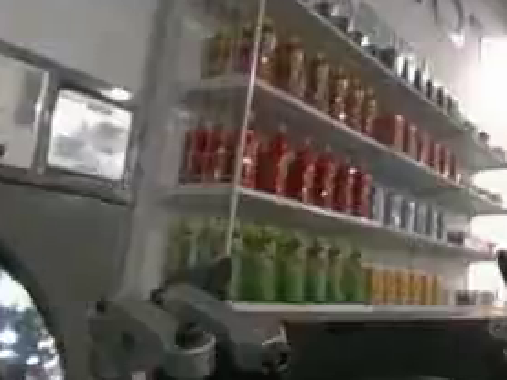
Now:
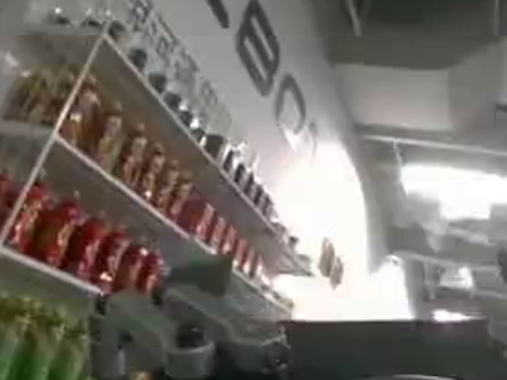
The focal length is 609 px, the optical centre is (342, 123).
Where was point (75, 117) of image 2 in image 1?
[264, 59]
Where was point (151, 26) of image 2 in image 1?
out of view
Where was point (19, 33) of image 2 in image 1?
out of view
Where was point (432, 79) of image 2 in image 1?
out of view
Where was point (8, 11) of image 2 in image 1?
out of view
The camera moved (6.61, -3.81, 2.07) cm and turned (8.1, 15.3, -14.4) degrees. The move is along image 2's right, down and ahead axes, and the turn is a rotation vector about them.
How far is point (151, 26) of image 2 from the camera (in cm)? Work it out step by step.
Match in image 1: out of view, so can't triangulate
Depth by eye: about 257.9 cm
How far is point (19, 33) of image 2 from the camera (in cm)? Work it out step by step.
Match in image 1: out of view, so can't triangulate
Depth by eye: about 177.1 cm
